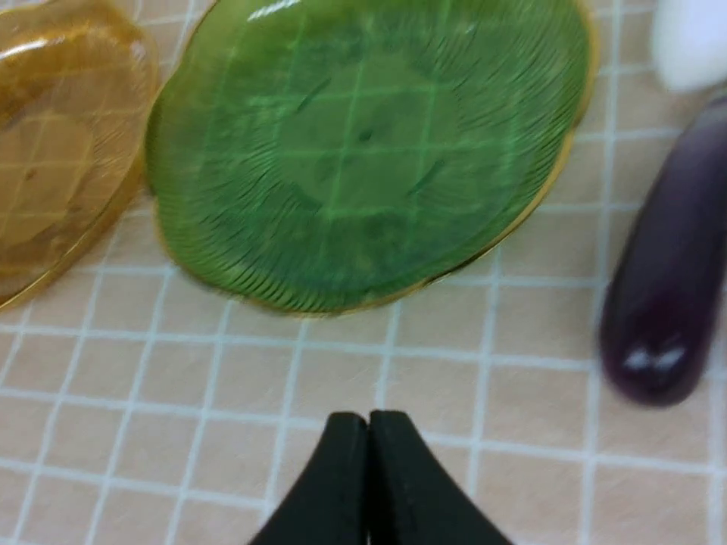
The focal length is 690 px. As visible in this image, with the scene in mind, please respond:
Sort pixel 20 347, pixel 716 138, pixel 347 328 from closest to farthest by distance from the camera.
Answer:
1. pixel 716 138
2. pixel 347 328
3. pixel 20 347

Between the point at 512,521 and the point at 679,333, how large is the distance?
10.7 cm

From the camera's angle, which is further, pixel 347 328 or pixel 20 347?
pixel 20 347

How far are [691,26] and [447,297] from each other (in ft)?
0.554

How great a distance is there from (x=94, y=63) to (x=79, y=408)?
0.840 feet

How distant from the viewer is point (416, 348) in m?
0.345

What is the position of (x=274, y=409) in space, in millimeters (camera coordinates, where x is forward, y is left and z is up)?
(354, 46, -71)

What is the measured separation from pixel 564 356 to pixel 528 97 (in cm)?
14.4

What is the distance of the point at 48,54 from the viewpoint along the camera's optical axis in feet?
1.681

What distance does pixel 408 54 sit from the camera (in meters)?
0.421

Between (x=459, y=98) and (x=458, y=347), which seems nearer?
(x=458, y=347)

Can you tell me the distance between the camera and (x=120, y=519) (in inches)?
13.96

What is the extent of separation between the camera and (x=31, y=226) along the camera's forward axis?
469 millimetres

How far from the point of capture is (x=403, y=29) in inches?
16.79

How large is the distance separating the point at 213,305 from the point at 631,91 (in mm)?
253

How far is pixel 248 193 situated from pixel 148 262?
0.074 metres

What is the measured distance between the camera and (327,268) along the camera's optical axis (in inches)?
14.78

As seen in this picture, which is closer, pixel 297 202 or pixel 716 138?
pixel 716 138

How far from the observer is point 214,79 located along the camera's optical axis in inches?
17.26

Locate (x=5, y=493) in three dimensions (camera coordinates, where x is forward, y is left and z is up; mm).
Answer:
(382, 202, -125)

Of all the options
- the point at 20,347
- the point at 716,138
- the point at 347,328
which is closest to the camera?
the point at 716,138

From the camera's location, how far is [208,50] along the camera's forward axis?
437 millimetres

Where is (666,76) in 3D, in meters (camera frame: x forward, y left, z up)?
(0.339, -0.146, 0.095)
